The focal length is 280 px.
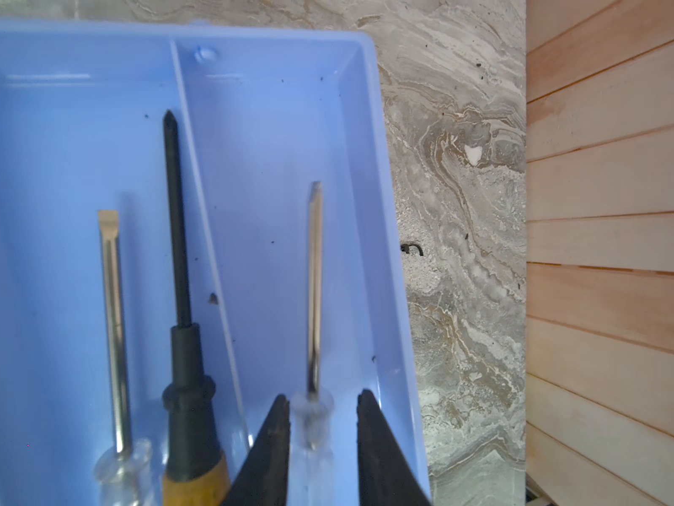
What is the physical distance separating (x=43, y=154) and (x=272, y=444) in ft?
0.337

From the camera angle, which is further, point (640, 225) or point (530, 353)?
point (530, 353)

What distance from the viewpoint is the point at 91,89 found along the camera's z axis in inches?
3.20

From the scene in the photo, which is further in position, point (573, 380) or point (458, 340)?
point (573, 380)

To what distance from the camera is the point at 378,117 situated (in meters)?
0.096

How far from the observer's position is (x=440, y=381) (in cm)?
28.1

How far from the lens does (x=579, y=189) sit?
33.1 cm

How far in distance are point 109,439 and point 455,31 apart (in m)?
0.355

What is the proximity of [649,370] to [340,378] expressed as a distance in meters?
0.345

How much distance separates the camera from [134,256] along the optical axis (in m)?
0.089

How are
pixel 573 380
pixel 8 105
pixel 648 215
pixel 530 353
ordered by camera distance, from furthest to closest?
pixel 530 353 → pixel 573 380 → pixel 648 215 → pixel 8 105

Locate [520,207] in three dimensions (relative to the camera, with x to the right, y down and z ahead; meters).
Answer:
(0.190, -0.045, 0.307)

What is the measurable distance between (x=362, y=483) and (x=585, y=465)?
0.409 m

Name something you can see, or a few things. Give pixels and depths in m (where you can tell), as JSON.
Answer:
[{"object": "black-shafted screwdriver", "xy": [183, 307], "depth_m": 0.090}, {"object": "flat-blade screwdriver", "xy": [114, 307], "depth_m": 0.086}, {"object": "blurred clear-handled screwdriver", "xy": [314, 285]}]

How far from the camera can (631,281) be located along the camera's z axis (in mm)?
300

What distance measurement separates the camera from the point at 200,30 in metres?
0.074

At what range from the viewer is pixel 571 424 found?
0.354 metres

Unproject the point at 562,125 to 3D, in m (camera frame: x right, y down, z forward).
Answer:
(0.257, -0.138, 0.340)
